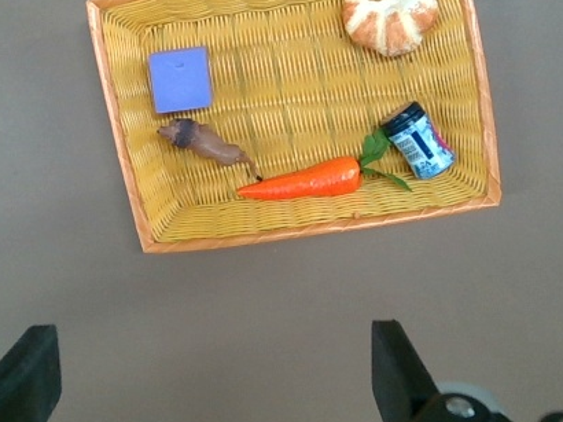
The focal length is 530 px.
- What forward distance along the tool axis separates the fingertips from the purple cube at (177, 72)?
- 41.0 centimetres
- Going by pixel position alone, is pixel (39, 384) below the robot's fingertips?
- yes
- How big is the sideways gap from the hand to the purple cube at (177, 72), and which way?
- left: 6.4 centimetres
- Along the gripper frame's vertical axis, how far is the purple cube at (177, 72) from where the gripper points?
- up: 8.1 centimetres
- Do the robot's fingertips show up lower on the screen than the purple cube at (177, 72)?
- yes
